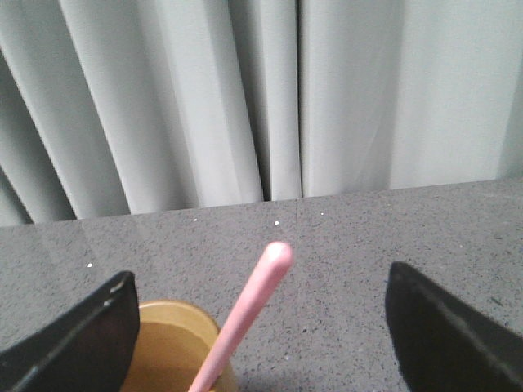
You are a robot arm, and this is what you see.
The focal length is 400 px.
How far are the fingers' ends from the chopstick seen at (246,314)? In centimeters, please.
2.3 cm
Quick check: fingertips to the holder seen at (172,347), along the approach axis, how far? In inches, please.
3.2 in
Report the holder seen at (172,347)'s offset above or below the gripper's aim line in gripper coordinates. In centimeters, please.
9.3 cm down
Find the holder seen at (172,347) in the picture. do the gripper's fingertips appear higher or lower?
higher
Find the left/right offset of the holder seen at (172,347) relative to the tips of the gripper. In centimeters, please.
5.2 cm left
